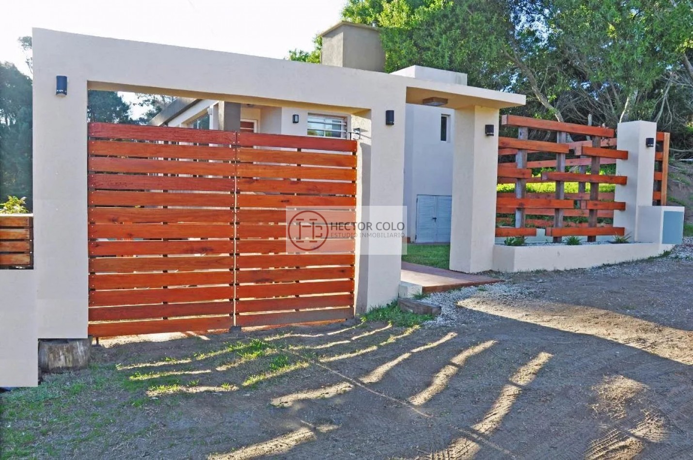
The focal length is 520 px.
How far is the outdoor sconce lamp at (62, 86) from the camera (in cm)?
507.8
